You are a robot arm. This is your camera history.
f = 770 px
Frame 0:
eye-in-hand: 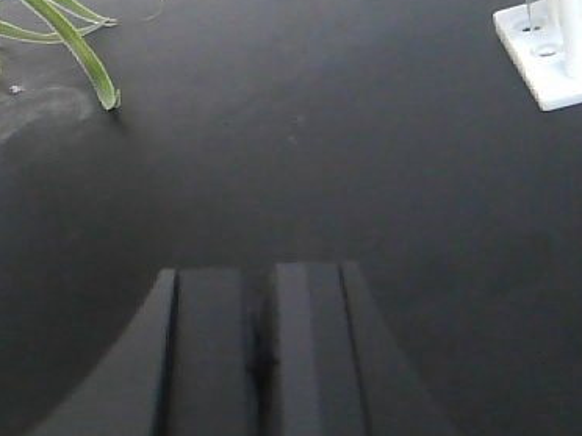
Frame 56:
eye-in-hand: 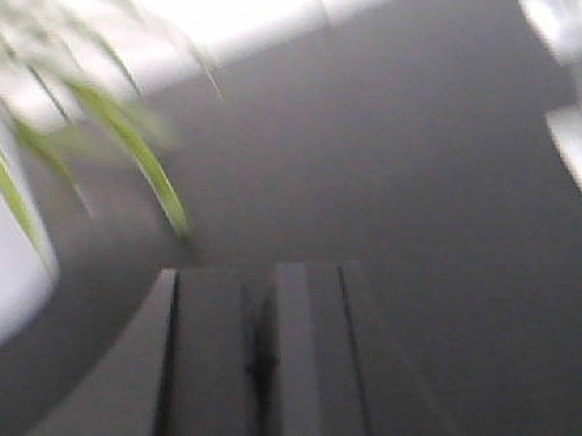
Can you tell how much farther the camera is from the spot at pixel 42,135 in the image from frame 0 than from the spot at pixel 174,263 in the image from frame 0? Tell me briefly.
0.156 meters behind.
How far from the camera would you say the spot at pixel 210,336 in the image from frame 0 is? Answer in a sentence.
I'd estimate 0.102 meters.
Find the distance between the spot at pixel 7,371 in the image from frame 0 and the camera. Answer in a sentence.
Its depth is about 0.356 meters.
